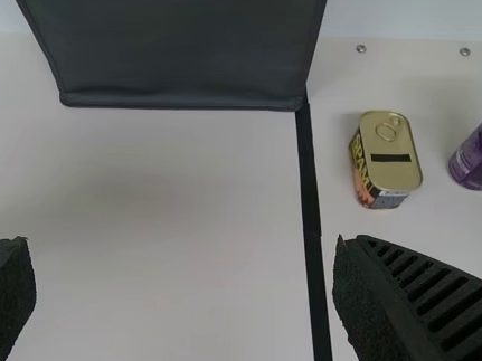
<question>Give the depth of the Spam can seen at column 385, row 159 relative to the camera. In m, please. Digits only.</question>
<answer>0.464</answer>
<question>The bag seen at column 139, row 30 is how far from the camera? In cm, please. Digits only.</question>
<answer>44.8</answer>
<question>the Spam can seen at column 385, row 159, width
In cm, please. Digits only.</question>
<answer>6.5</answer>
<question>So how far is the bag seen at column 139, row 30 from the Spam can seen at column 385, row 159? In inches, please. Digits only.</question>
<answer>11.4</answer>
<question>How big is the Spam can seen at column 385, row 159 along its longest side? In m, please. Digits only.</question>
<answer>0.109</answer>
